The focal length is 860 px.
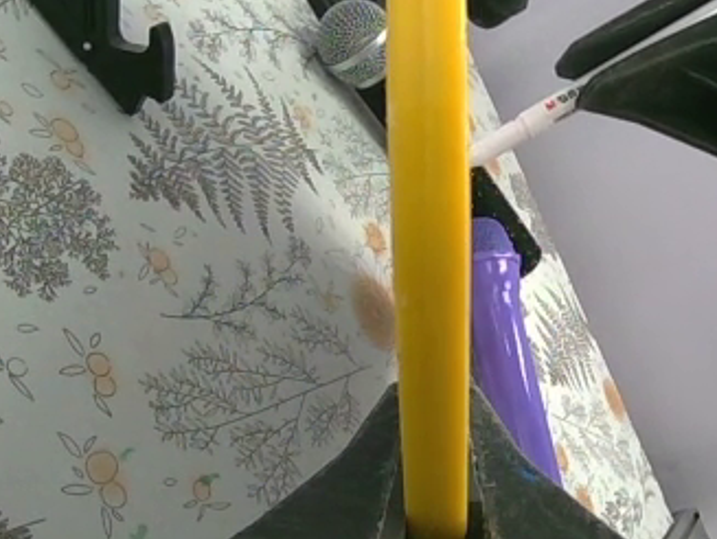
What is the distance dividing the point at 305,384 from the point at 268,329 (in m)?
0.030

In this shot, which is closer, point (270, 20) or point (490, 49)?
point (270, 20)

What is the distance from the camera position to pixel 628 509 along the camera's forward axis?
664 mm

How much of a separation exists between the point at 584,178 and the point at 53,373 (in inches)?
25.43

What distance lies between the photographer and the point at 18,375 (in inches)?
10.83

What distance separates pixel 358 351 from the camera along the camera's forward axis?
44.0 cm

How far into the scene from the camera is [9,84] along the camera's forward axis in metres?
0.327

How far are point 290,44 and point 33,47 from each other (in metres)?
0.206

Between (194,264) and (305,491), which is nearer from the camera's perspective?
(305,491)

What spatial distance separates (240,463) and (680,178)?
23.25 inches

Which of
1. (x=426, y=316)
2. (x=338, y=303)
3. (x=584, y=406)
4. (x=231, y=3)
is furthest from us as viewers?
(x=584, y=406)

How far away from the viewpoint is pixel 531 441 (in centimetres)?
50.2

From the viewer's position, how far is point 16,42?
33.9 cm

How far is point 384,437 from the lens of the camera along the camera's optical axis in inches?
4.62

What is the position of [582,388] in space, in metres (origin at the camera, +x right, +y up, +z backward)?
(0.185, -0.098, -0.692)

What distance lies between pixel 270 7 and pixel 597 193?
42.3 centimetres

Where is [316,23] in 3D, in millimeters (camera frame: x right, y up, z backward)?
(-26, 160, -570)

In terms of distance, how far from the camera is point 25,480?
26.1 centimetres

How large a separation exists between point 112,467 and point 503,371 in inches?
11.28

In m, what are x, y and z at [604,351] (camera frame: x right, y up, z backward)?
(0.242, -0.081, -0.826)

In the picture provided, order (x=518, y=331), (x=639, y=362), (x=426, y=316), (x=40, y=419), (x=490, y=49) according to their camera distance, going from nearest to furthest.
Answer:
(x=426, y=316)
(x=40, y=419)
(x=518, y=331)
(x=639, y=362)
(x=490, y=49)

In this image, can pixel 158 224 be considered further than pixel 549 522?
Yes

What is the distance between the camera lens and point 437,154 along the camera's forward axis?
71mm
